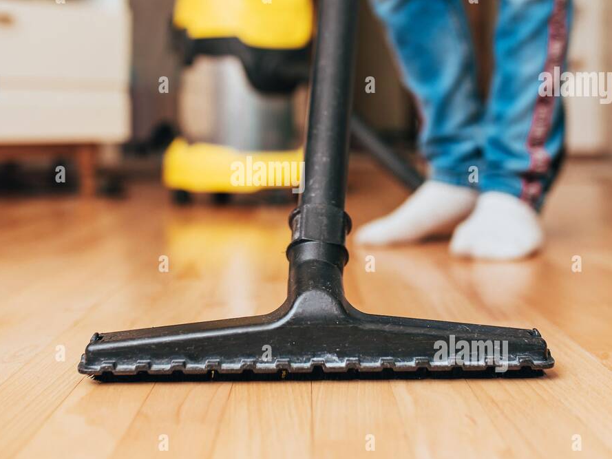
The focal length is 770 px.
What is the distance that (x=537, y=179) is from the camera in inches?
41.2

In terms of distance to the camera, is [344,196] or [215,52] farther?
[215,52]

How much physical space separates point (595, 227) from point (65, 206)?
112cm

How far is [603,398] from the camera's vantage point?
1.55 feet

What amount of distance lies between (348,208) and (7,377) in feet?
3.88

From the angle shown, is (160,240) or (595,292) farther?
(160,240)

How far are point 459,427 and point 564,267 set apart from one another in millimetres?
575

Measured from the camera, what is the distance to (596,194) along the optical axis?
197cm

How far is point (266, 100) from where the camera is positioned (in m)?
1.72

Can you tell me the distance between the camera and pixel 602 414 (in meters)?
0.44

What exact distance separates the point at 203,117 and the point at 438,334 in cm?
134

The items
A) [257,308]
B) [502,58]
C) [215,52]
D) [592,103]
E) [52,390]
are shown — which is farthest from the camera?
[592,103]

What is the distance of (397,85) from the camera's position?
4.76 m

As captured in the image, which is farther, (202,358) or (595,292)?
(595,292)

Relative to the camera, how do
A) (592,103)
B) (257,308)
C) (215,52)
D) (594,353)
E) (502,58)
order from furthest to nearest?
(592,103)
(215,52)
(502,58)
(257,308)
(594,353)

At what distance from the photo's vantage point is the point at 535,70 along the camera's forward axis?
40.6 inches

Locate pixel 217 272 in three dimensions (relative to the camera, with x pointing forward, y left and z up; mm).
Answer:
(917, 105, -51)

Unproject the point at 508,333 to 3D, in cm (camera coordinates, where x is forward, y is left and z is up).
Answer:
(51, -13, -7)

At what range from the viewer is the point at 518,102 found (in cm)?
104

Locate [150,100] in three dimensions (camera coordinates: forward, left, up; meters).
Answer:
(3.70, 0.76, 0.63)

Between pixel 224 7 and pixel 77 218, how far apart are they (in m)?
0.56

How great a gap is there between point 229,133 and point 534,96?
0.83m

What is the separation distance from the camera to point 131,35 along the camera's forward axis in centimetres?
376
